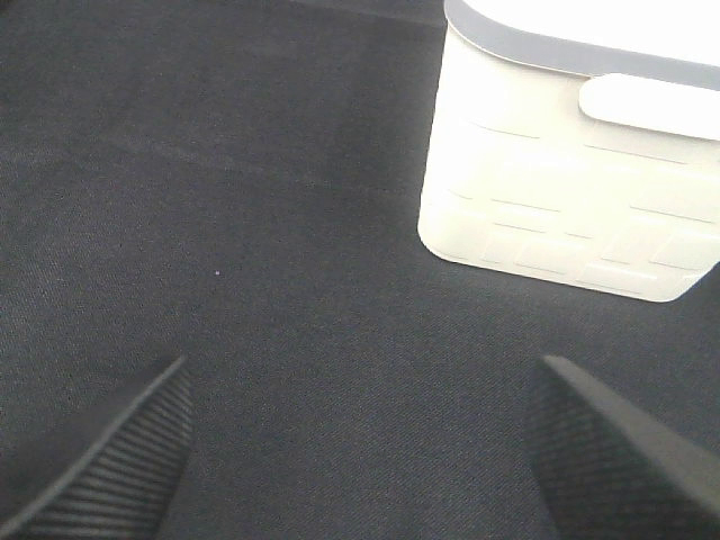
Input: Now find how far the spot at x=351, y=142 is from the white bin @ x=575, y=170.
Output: 24.9 cm
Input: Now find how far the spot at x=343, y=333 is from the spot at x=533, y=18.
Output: 23.6 cm
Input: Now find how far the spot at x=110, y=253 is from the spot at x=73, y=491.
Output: 39.2 cm
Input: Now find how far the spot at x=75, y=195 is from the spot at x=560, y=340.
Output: 40.1 cm
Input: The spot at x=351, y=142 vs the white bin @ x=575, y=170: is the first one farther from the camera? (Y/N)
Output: Y
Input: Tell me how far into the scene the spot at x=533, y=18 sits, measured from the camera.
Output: 28.0 cm
